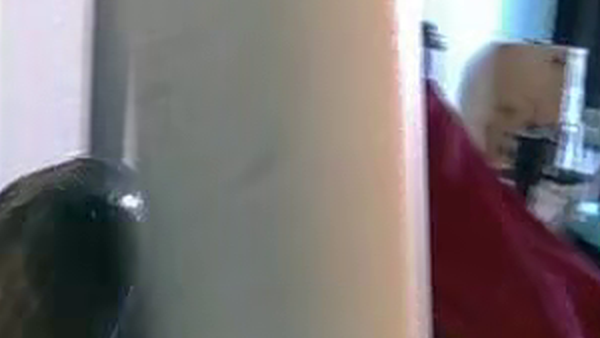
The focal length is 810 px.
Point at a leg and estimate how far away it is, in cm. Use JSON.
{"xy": [263, 129], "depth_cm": 7.4}
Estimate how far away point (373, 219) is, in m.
0.076
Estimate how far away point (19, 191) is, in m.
0.078
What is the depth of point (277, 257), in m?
0.074
